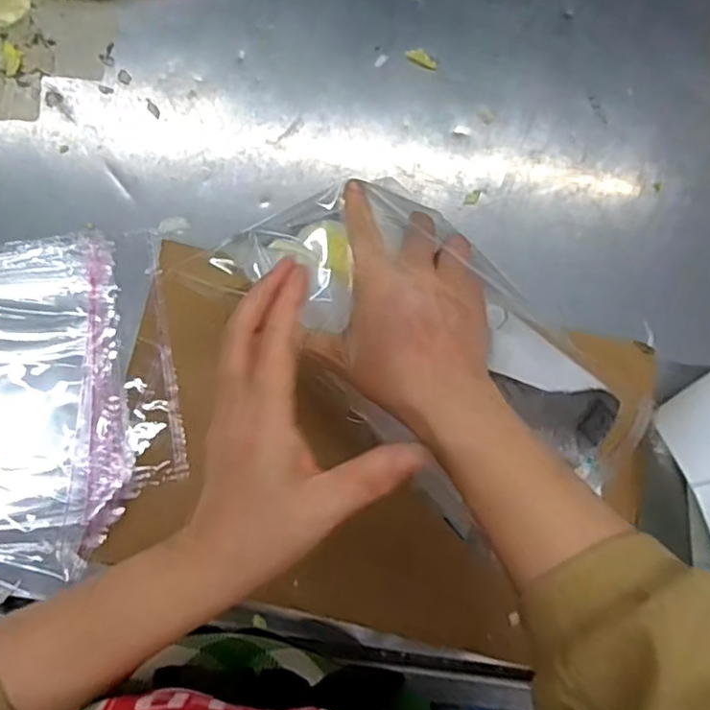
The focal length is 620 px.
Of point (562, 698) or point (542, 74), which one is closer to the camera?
point (562, 698)

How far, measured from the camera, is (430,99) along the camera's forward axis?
563mm

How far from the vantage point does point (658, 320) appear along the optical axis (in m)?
0.575

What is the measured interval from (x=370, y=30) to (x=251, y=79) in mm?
123

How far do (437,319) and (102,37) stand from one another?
0.432 m

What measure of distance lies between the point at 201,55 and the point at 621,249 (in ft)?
1.377

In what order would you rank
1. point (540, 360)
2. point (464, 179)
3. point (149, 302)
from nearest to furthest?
point (540, 360) → point (149, 302) → point (464, 179)

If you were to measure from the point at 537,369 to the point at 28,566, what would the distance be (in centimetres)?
40.7

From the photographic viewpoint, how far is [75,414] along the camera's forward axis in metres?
0.491

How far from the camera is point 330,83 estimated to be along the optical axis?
1.816ft

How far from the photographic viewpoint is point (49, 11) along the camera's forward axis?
51.8 centimetres

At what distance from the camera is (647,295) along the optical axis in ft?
1.900

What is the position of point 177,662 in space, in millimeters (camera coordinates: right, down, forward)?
(-107, 177, 368)

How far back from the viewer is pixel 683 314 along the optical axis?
57.8 cm

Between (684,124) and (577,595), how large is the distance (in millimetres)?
484

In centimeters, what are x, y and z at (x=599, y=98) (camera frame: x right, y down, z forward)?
(22.0, -24.1, 58.8)

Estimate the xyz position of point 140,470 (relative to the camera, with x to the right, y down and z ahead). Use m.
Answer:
(-0.178, 0.092, 0.492)

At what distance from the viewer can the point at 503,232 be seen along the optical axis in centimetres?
56.6

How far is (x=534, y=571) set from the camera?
30.2 cm

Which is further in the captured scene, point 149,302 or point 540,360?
point 149,302

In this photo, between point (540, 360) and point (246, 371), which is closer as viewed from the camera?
point (246, 371)

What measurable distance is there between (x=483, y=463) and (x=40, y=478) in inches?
14.03

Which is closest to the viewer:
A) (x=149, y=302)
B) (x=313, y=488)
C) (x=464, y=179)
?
(x=313, y=488)
